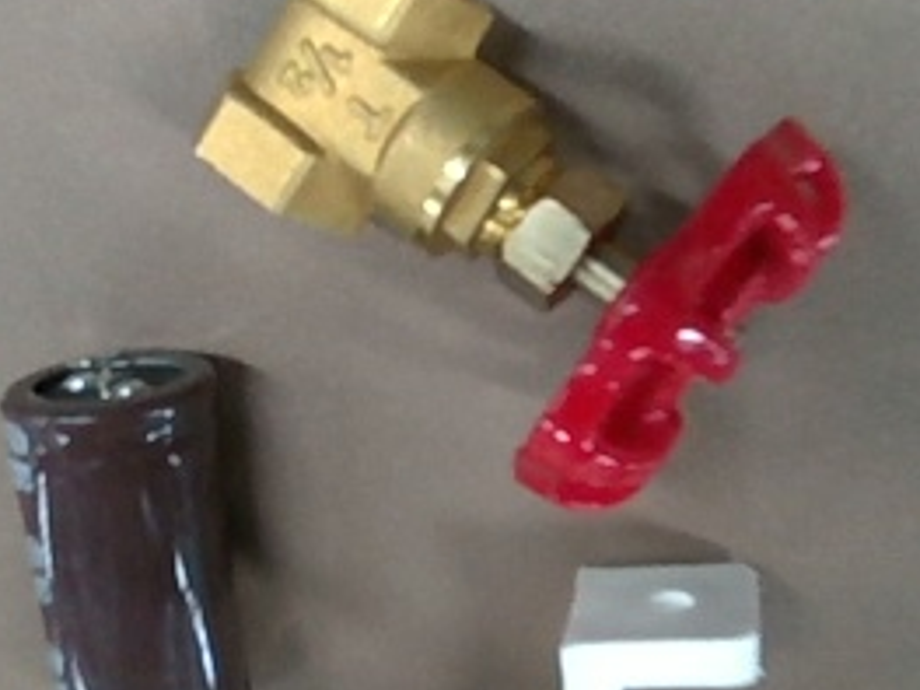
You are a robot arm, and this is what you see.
Determine the physical width of the red handle. 0.015 meters
how long is the red handle actually, not in the image 0.050 meters
Pick the farther one: the red handle or the electrolytic capacitor. The electrolytic capacitor
